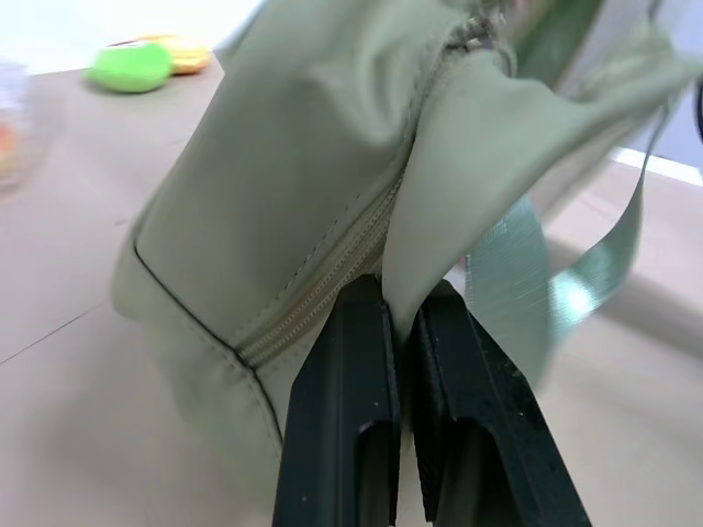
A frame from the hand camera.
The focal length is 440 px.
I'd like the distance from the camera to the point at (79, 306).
23.4 centimetres
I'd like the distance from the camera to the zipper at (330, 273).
9.9 centimetres
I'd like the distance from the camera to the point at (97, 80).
47.9 centimetres
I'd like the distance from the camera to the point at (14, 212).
29.1 centimetres
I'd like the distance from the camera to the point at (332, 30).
9.7 centimetres
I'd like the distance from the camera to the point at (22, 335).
21.4 centimetres
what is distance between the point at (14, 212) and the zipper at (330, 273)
30.0 centimetres
